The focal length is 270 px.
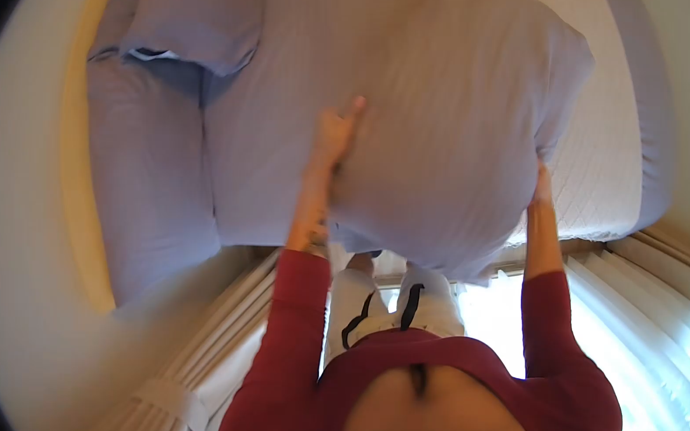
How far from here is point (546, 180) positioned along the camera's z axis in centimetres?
35.9

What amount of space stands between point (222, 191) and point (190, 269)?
0.885 feet

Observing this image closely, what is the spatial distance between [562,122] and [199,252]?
0.945 m

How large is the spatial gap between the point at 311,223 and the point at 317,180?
61mm

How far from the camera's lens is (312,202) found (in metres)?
0.372

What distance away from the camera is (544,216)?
0.359m

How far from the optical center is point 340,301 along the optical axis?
0.695 meters

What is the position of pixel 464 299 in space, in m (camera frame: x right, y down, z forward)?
(0.505, 0.358, 1.028)

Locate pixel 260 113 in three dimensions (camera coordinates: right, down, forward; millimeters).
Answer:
(-219, -260, 634)

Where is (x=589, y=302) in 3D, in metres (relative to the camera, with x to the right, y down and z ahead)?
(0.953, 0.341, 0.689)

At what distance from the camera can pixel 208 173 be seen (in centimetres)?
68.8

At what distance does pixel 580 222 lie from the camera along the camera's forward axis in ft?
1.761

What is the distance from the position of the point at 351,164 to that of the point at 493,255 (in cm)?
28.9

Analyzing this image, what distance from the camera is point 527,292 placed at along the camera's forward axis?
35.3cm

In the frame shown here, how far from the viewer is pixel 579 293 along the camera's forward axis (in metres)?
0.761

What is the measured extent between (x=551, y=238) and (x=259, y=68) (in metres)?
0.759

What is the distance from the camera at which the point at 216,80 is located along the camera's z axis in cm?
64.0
